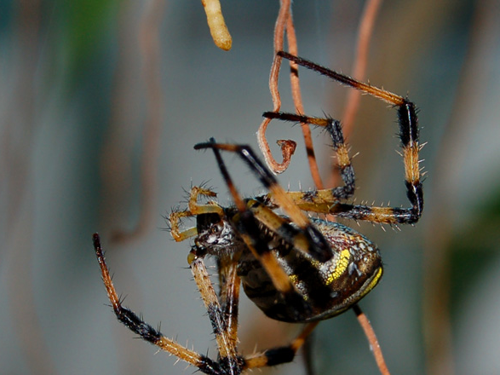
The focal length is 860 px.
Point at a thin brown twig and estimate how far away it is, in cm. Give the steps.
Location: (300, 102)
Opposite edges: (288, 15), (317, 187)
Size in the image = √((317 − 288)² + (187 − 15)²) = 174 px
Actual size ≈ 2.0 cm
Depth = focal length × actual size ÷ size in the image = 860 × 2.0 ÷ 174 = 9.9 cm
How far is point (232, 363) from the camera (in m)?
0.104
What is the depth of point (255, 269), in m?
0.103
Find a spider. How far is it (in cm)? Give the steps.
Location: (279, 245)
Opposite edges: (162, 348), (415, 123)
Size in the image = √((415 − 162)² + (348 − 123)²) = 339 px
Actual size ≈ 4.0 cm
Depth = focal length × actual size ÷ size in the image = 860 × 4.0 ÷ 339 = 10.1 cm
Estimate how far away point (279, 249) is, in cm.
10.3
